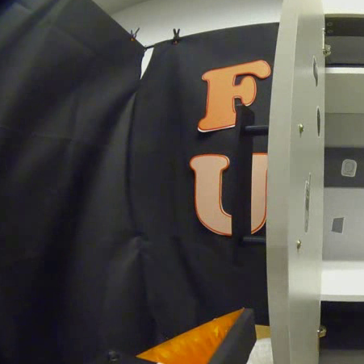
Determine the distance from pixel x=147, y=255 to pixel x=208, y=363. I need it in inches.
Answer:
39.6
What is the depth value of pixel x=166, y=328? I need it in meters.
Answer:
1.009
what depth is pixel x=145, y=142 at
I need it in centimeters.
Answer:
113.3
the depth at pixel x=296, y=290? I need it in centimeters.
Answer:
17.6
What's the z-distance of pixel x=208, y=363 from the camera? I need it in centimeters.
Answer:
9.0
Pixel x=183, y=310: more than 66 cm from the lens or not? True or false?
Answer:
true
